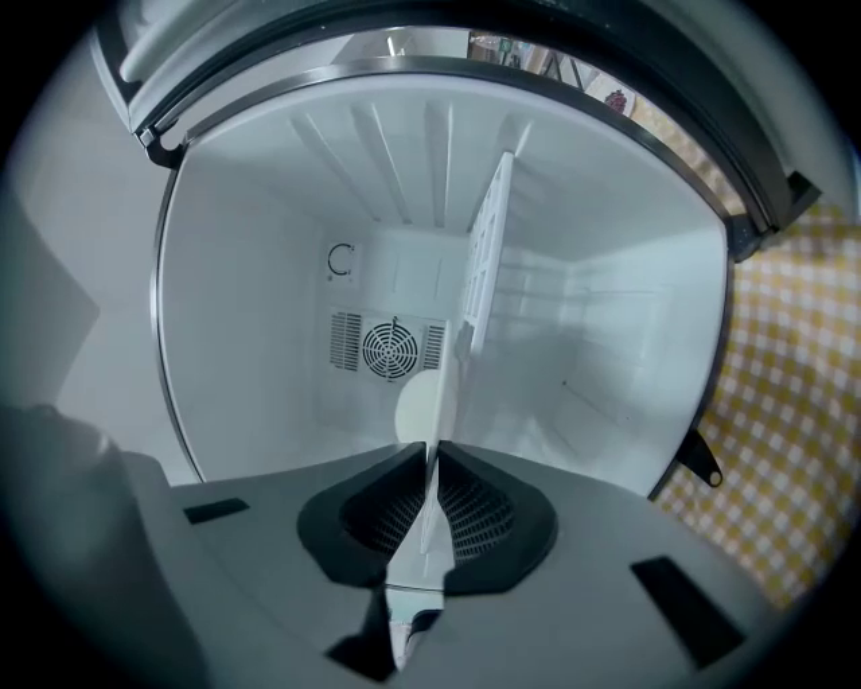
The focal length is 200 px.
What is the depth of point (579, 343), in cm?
23.3
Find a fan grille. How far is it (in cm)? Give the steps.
Location: (390, 350)
Opposite edges: (378, 326), (402, 376)
Size in pixels = √((402 − 378)² + (376 − 326)²) = 55 px
Real size ≈ 7.9 cm
Depth = focal length × real size / size in pixels = 200 × 7.9 / 55 = 28.7 cm
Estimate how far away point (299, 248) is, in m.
0.221
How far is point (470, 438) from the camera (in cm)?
31.5
